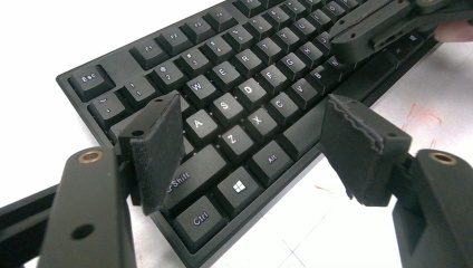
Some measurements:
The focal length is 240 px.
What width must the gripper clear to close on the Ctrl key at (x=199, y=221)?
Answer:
1.9 cm
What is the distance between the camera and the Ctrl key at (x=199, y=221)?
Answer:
11.1 cm
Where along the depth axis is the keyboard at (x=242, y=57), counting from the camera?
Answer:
15.4 cm
